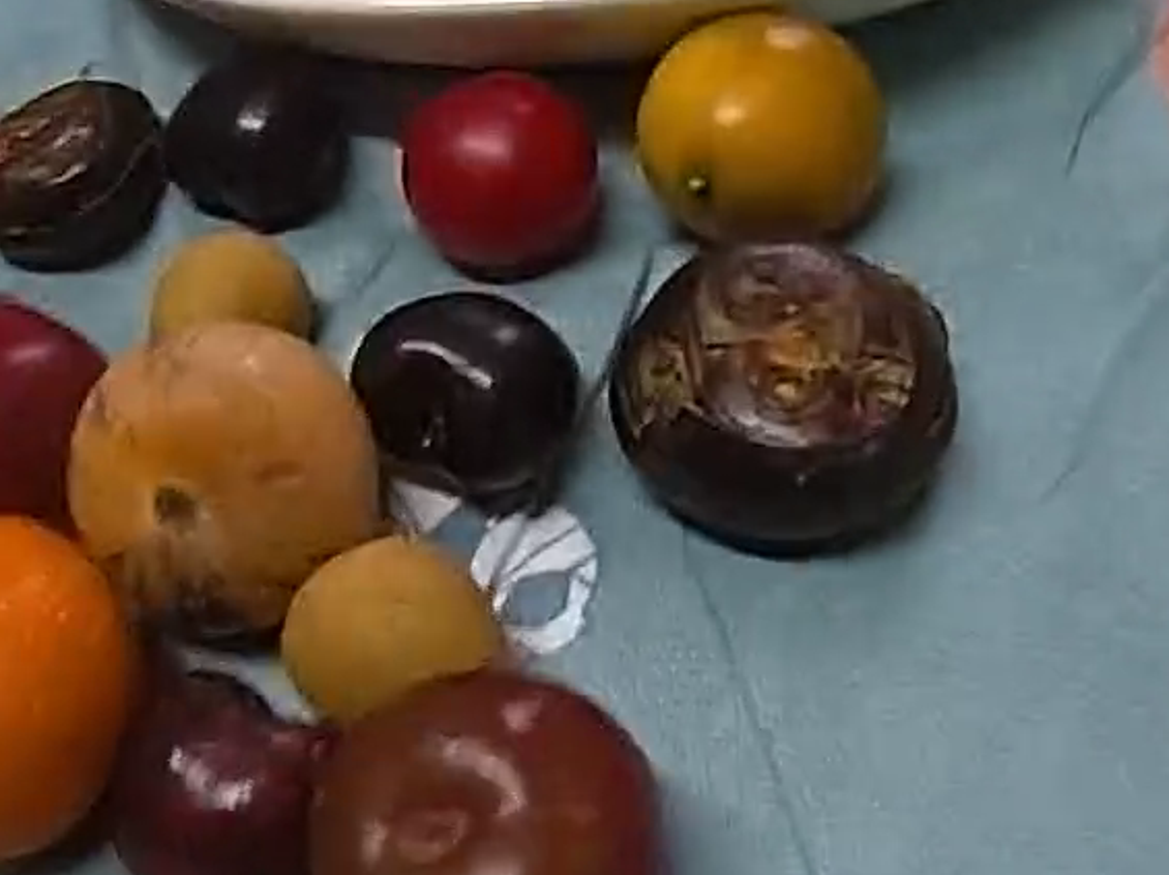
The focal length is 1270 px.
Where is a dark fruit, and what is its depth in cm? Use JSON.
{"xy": [483, 818], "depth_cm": 12.2}
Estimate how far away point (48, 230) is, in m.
0.202
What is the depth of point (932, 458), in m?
0.160
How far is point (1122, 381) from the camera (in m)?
0.179
